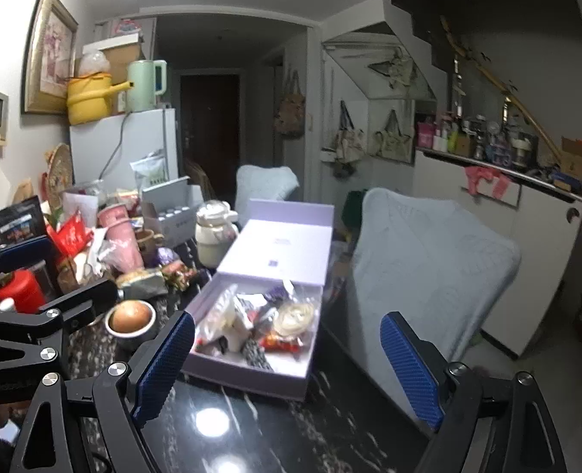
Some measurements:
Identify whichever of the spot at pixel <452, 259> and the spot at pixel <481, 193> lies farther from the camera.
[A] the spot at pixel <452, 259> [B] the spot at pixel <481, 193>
B
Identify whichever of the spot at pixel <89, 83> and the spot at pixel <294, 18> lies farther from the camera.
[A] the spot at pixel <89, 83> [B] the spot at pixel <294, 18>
B
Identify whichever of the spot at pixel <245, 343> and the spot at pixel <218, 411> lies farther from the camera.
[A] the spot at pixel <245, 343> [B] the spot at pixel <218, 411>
A
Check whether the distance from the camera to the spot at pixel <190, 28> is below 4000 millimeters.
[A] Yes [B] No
A
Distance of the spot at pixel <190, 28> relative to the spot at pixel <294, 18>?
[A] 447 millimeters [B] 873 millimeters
B
